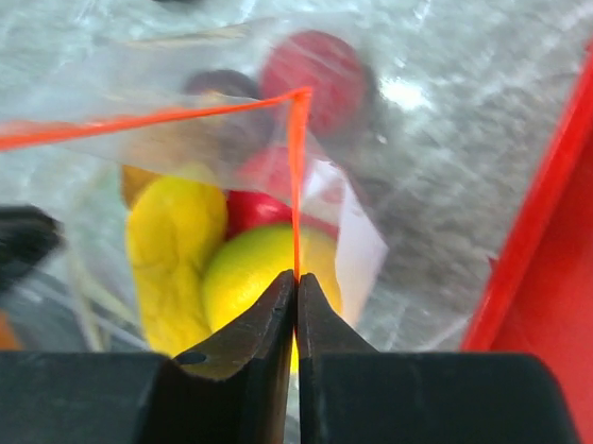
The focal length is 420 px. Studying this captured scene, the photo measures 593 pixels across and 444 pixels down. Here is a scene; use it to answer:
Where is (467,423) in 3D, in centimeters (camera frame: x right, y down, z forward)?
(1.2, 1.5, 2.9)

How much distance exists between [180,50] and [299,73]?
0.362ft

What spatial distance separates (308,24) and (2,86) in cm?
32.4

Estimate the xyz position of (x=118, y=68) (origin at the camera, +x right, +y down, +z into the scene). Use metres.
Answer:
(-0.154, -0.133, 0.368)

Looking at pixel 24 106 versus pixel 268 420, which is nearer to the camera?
pixel 268 420

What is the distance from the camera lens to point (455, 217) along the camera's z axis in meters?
0.302

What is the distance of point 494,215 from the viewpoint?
29.3 cm

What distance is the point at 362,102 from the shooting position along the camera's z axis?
12.28 inches

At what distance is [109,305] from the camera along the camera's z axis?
0.426 m

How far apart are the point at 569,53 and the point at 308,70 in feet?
0.568

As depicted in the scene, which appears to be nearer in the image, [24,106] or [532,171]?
[532,171]

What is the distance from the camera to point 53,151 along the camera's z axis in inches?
16.62

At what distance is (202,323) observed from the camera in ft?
0.671

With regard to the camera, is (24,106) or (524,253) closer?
(524,253)

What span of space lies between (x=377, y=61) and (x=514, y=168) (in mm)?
124

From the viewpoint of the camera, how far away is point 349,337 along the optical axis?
0.087m

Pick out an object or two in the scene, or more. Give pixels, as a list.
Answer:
- orange-red zipper (294,180)

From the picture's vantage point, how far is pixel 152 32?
0.362 meters
